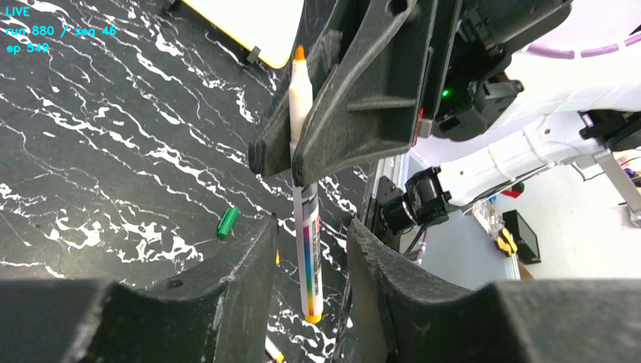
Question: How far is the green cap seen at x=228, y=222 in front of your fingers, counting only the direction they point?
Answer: 14.1 centimetres.

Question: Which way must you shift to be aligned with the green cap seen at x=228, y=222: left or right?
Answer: Left.

